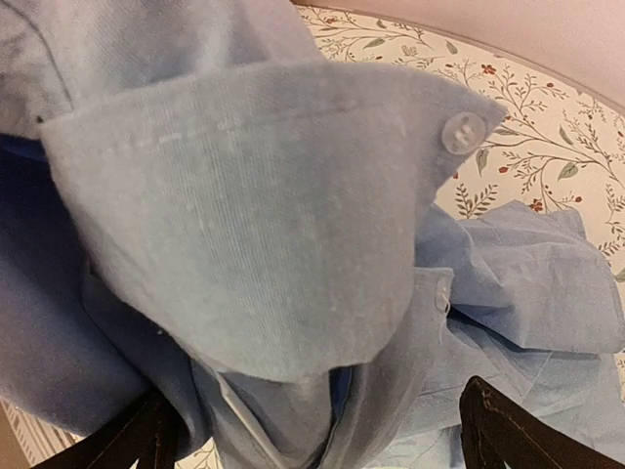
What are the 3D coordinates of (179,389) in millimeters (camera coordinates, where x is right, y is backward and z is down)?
(-37, -79, 42)

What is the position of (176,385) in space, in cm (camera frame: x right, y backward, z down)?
(-3.7, -7.8, 4.1)

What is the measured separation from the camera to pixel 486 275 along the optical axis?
0.19 m

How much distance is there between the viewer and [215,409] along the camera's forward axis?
0.08m

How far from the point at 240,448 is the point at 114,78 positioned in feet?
0.33

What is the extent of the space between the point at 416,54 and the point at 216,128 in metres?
0.40

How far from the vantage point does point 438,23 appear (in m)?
0.38

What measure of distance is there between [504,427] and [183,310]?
8.2 centimetres

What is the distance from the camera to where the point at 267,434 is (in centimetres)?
8.0

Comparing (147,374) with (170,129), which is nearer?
(170,129)

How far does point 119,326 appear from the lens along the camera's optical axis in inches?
2.86

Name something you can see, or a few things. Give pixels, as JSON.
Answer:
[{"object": "buttoned cuff", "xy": [293, 205]}]

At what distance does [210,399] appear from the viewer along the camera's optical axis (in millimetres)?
82

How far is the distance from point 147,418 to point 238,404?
0.03 m

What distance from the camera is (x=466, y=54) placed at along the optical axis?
34.3 centimetres

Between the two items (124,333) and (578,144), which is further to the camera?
(578,144)

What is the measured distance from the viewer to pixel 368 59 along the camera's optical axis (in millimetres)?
374

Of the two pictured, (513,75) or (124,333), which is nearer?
(124,333)
